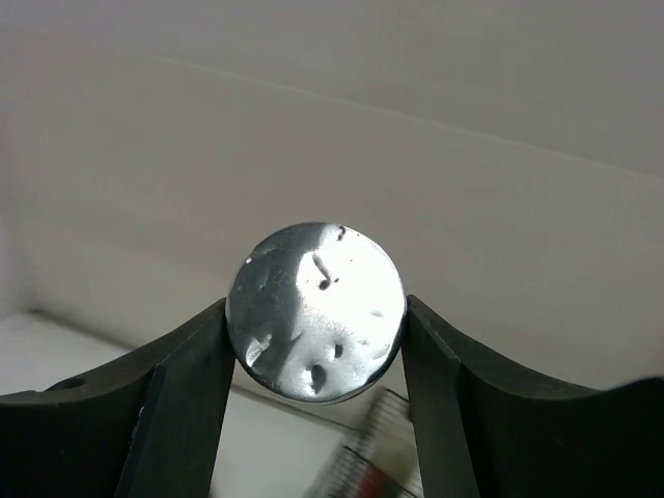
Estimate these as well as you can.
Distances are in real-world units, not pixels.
Straight-line distance, the spot at (190,284) to the spot at (407,255): 40.0 centimeters.
The spot at (612,155) lies at a distance from the spot at (483,231) of about 18.1 centimeters.
The range from the camera to the spot at (482,229) is 58.2 centimeters.
Straight-line distance, the spot at (190,245) to the spot at (482,229): 48.5 centimeters.
Of the spot at (190,284) and the spot at (483,231), the one nearer the lens is the spot at (483,231).
The spot at (379,195) appears at a camera distance of 60.3 centimeters.
Measured from the camera, the spot at (407,255) is 62.5 centimeters away.
Depth comparison of the spot at (190,245) and the spot at (612,155): the farther is the spot at (190,245).
